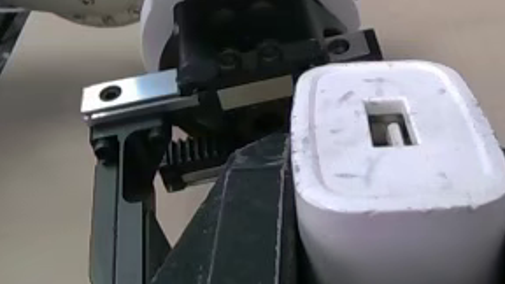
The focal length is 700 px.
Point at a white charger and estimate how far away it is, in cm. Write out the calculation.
Location: (400, 172)
Edges: (314, 279), (498, 276)
Span in pixels = sqrt((498 - 314)^2 + (279 - 276)^2) = 184 px
True span ≈ 1.9 cm
Depth = focal length * true span / span in pixels = 700 * 1.9 / 184 = 7.2 cm
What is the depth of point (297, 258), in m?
0.070
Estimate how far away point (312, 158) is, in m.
0.072
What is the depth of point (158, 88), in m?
0.171
